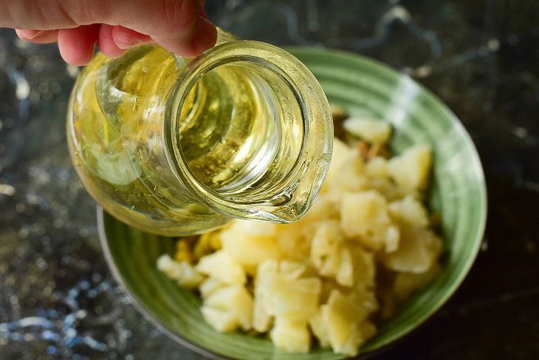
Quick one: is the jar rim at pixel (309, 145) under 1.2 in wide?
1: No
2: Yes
1
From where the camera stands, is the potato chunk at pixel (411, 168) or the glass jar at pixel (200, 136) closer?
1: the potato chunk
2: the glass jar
2
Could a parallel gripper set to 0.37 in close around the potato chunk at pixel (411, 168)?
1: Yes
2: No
2
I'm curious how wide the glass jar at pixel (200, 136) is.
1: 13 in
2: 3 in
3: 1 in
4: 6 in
2
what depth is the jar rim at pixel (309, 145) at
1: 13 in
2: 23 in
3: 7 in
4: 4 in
1
